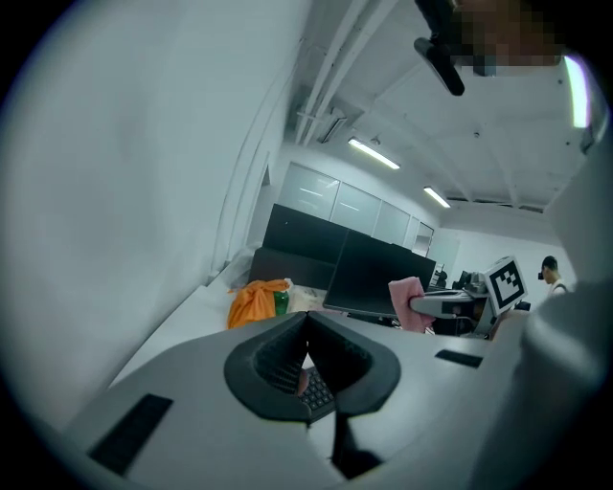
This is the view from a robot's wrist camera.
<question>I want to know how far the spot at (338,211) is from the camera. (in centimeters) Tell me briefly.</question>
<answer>In this image, the depth of the spot at (338,211) is roughly 308.8 centimeters.</answer>
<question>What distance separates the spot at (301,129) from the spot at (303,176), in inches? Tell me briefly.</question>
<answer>A string stretched from the spot at (301,129) to the spot at (303,176) would measure 35.3 inches.</answer>
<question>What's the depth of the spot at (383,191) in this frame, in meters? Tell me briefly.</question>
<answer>Seen from the camera, the spot at (383,191) lies at a depth of 3.241 meters.</answer>
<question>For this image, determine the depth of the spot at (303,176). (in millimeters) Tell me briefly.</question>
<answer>The spot at (303,176) has a depth from the camera of 2782 millimeters.</answer>
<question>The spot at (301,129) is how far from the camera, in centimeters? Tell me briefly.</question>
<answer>Looking through the camera, the spot at (301,129) is about 214.9 centimeters away.</answer>
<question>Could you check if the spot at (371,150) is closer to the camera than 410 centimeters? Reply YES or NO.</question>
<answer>YES</answer>
